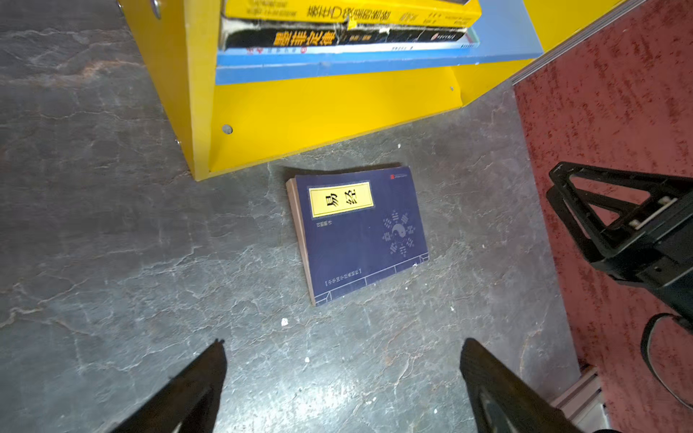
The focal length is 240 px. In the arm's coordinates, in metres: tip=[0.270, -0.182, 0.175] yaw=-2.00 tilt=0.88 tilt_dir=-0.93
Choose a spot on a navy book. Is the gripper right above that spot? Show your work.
Navy book: pixel (357, 218)
Going straight down, the gripper lands at: (254, 317)
Offset right in the picture: about 0.114 m
Offset up in the picture: about 0.103 m
Picture right, in the arm's axes = (cos(yaw), sin(yaw)) = (cos(-2.00), sin(-2.00)) = (-0.416, -0.909)
Picture up, in the arm's axes = (-sin(yaw), cos(yaw)) = (0.909, -0.416)
Move = offset right * picture right + offset up * picture up = 0.114 * (-0.416, -0.909) + 0.103 * (0.909, -0.416) = (0.046, -0.146) m
Goal = tip + move = (0.270, -0.182) + (0.046, -0.146) = (0.316, -0.328) m
Length of the move = sqrt(0.046^2 + (-0.146)^2) = 0.153 m
Lined up (within 0.02 m)? 0.153 >= 0.02, so no
